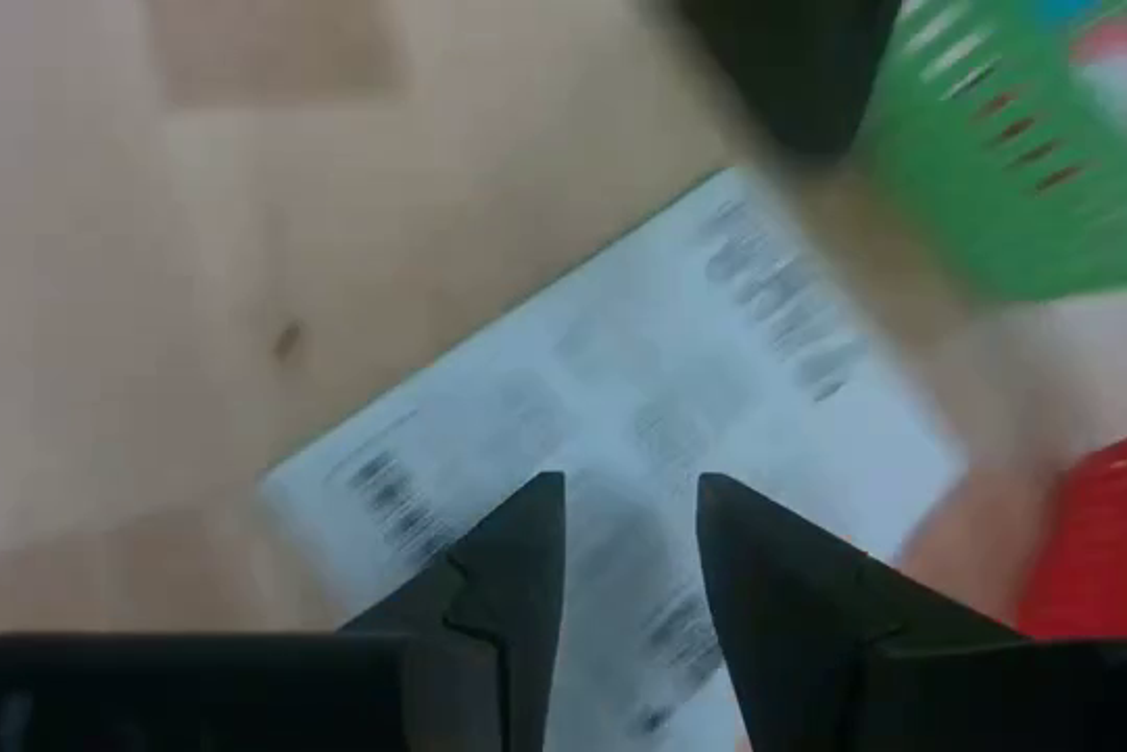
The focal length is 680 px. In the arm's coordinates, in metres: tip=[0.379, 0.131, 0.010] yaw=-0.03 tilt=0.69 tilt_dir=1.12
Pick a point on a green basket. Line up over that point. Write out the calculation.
Green basket: at (1048, 143)
Spot straight below the gripper: (579, 507)
Gap right in the picture: about 0.090 m
Gap up in the picture: about 0.076 m
Picture right, in the arm's axes = (cos(yaw), sin(yaw)) = (cos(-0.03), sin(-0.03)) = (1.000, -0.030)
Picture up, in the arm's axes = (-sin(yaw), cos(yaw)) = (0.030, 1.000)
Move = gap right * picture right + gap up * picture up = 0.090 * (1.000, -0.030) + 0.076 * (0.030, 1.000) = (0.092, 0.073) m
Target = tip + move = (0.379, 0.131) + (0.092, 0.073) = (0.471, 0.204) m
Length of the move = sqrt(0.092^2 + 0.073^2) = 0.117 m
Lined up already (within 0.02 m)? 0.117 >= 0.02, so no
